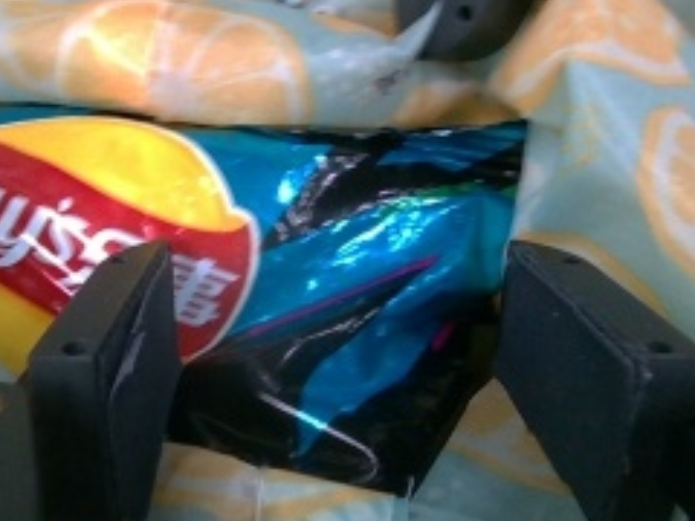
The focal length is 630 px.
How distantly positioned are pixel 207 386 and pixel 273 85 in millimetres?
59

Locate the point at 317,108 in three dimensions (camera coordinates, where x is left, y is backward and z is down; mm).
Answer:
(6, -121, -29)

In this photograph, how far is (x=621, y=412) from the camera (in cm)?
6.9

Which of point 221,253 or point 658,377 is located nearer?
point 658,377

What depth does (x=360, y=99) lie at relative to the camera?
0.12m

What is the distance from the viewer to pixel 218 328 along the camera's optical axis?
10.1 cm

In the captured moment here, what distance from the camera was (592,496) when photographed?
0.07 m

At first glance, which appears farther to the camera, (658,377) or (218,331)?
(218,331)

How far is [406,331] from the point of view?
4.23 inches

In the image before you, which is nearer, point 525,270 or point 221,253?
point 525,270

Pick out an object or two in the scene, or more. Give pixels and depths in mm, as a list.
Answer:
- chip bag (212,247): 111 mm

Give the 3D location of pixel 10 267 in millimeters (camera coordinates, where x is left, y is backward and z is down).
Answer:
(60, -106, 1)

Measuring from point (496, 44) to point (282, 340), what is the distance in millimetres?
67

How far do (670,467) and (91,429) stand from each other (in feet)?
0.20

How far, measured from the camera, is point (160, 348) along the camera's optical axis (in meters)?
0.08

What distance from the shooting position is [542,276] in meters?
0.08

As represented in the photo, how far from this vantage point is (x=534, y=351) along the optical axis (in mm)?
86

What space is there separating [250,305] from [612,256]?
5.7 centimetres
